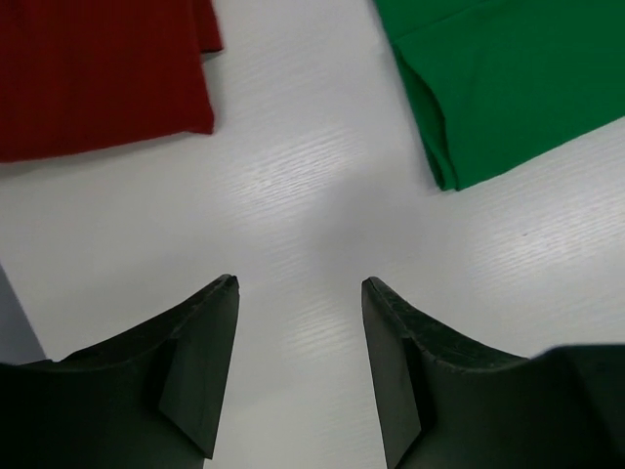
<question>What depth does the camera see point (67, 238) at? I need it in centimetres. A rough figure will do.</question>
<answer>About 28 centimetres from the camera.</answer>
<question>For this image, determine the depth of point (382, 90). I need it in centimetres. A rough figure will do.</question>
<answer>Its depth is about 25 centimetres.</answer>
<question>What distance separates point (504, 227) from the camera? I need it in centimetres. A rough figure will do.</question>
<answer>Point (504, 227) sits about 25 centimetres away.</answer>
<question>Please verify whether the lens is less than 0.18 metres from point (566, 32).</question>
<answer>No</answer>
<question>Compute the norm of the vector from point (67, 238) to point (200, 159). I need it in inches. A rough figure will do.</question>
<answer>About 5 inches apart.</answer>
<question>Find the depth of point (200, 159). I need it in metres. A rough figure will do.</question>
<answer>0.26 metres from the camera.</answer>
